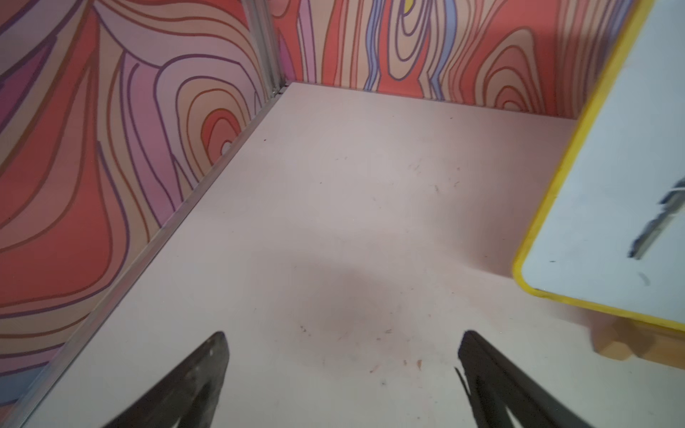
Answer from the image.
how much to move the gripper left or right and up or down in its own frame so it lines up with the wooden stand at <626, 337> 0.21 m to the right / 0.07 m down.
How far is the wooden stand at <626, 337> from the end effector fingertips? 0.23 m.
